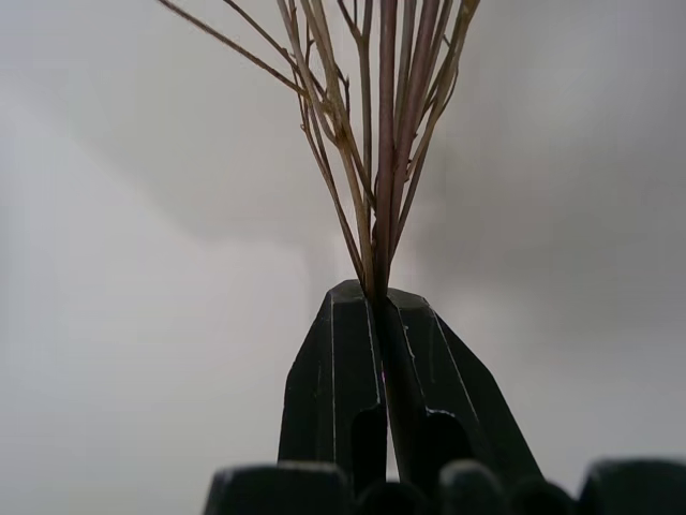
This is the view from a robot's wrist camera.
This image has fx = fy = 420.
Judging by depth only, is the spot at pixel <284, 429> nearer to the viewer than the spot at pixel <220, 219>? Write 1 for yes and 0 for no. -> 1
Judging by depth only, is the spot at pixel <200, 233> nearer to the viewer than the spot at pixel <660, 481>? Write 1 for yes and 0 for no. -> 0
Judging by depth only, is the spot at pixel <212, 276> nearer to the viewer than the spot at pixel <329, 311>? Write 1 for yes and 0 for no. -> 0
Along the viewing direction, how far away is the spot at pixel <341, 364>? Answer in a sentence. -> Measured from the camera, the spot at pixel <341, 364> is 6.6 cm away.
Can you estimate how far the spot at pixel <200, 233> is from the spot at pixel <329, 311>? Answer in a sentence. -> The distance from the spot at pixel <329, 311> to the spot at pixel <200, 233> is 7.8 cm.
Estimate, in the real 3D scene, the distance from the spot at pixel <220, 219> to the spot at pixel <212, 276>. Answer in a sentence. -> A straight line from the spot at pixel <220, 219> to the spot at pixel <212, 276> would be 2.0 cm long.
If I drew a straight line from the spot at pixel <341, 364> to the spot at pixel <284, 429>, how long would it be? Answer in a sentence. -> The distance of the spot at pixel <341, 364> from the spot at pixel <284, 429> is about 1.3 cm.
